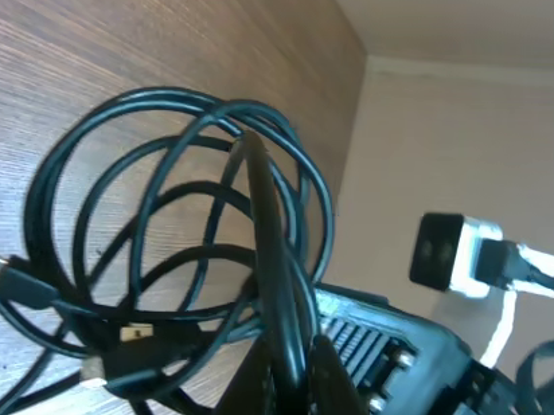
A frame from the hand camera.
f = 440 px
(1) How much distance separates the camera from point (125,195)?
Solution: 35.4 cm
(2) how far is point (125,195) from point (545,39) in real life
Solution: 62.8 cm
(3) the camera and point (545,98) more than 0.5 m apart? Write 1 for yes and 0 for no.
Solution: 1
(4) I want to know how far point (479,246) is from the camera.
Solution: 21.1 cm
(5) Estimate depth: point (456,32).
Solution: 66.7 cm
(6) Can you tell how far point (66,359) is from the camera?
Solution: 33.4 cm
